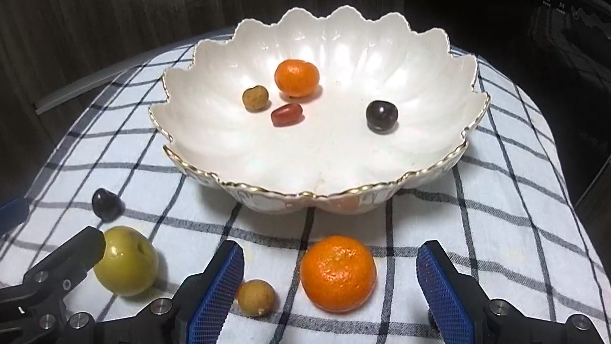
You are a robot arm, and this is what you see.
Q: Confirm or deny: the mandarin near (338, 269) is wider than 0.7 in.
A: yes
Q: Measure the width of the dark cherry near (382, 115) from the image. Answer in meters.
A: 0.028 m
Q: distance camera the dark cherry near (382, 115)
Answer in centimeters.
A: 26.6 cm
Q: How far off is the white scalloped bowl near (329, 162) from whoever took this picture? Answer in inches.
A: 10.0 in
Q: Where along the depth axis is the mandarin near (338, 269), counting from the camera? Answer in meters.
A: 0.161 m
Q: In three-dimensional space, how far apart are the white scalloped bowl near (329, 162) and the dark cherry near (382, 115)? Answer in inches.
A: 2.5 in
